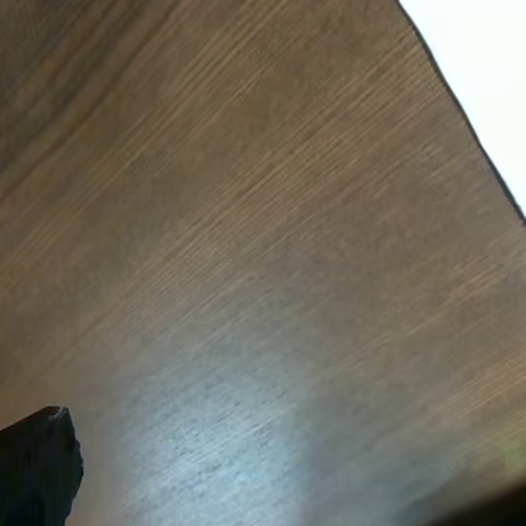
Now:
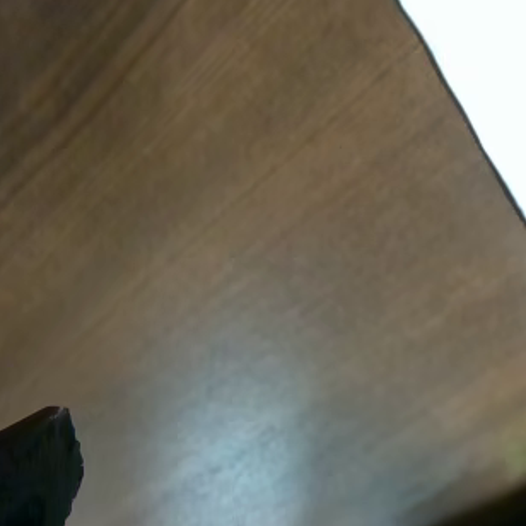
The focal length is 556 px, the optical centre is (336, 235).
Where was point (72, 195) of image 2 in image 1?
[69, 192]
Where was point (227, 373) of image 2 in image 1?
[226, 370]
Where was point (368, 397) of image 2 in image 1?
[366, 394]
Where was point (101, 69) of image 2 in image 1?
[98, 65]
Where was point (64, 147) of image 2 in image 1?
[61, 144]
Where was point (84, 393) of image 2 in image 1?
[82, 391]
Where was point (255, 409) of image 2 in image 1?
[253, 406]
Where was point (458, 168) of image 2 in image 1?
[456, 165]
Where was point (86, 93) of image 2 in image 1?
[83, 89]
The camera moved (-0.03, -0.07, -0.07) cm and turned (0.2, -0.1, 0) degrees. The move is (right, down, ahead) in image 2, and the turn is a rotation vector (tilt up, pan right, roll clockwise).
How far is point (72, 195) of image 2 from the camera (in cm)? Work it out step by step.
Same point in image 1: (69, 192)
Lens distortion: small
Corrected for the turn = (69, 192) rotated by (-0.2, 0.1, 0) degrees = (70, 194)
Shift in x = 70 − 72 = -2 px, too small to triangulate
Depth ≈ 27.1 cm
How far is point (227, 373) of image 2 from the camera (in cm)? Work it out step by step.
Same point in image 1: (226, 370)
Lens distortion: small
Corrected for the turn = (226, 370) rotated by (-0.2, 0.1, 0) degrees = (227, 372)
Shift in y = 372 − 373 = -1 px, too small to triangulate
Depth ≈ 30.8 cm
